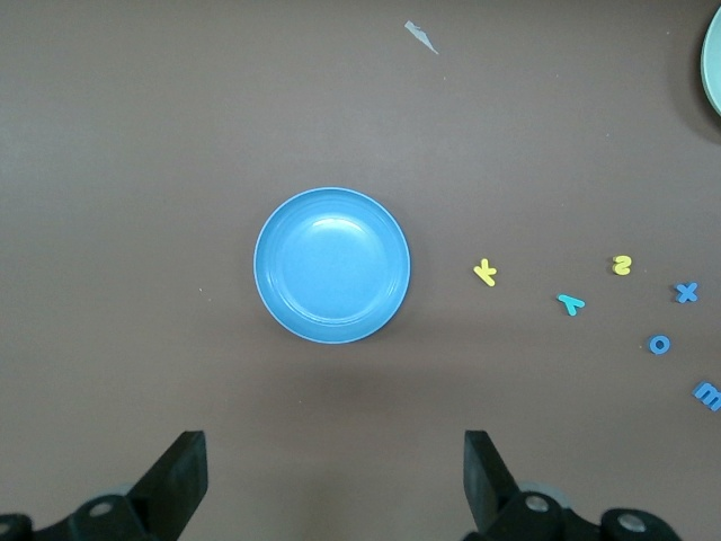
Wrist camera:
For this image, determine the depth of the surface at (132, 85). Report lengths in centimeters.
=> 55.8
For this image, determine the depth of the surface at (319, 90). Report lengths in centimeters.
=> 54.8
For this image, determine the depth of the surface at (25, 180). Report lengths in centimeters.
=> 58.0
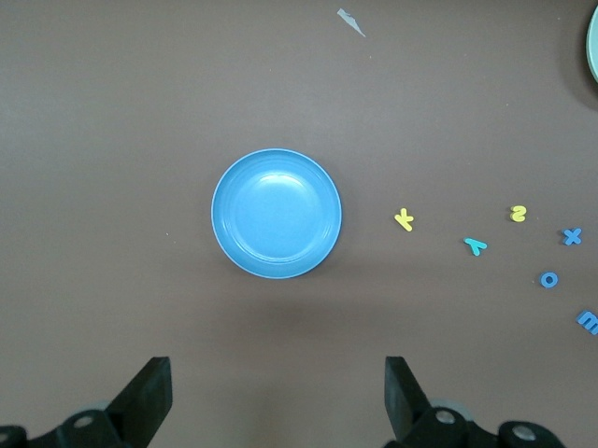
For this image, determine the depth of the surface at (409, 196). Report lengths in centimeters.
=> 55.6
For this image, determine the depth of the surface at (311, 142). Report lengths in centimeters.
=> 55.4
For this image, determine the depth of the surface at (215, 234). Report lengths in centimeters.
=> 57.7
